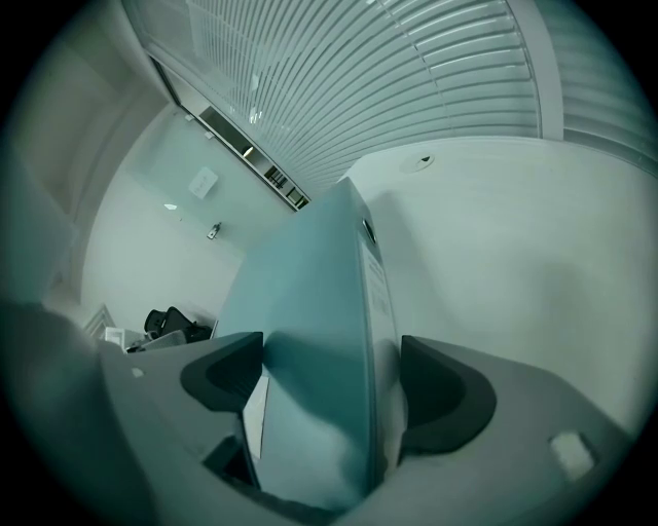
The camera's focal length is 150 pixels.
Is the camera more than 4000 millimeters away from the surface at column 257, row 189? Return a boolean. False
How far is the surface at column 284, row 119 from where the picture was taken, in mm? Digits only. 443
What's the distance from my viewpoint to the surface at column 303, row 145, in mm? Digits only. 530
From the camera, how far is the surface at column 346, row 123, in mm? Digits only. 329
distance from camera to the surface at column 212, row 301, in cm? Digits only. 170.2
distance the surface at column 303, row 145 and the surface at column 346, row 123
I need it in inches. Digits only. 10.6
